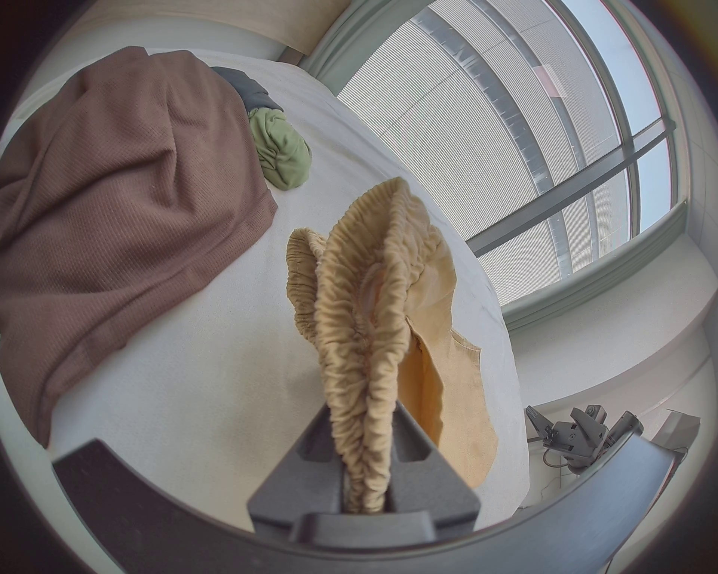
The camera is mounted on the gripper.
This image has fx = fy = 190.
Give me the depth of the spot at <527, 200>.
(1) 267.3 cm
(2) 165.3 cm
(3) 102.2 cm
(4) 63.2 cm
3
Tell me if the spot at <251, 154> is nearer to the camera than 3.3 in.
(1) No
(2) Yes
1
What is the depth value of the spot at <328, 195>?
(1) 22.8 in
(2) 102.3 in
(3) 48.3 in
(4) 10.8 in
4
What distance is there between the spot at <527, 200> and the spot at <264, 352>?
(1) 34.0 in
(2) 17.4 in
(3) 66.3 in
3
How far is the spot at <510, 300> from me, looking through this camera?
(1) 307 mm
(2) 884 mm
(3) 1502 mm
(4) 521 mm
3
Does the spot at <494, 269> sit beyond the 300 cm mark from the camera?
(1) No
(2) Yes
1
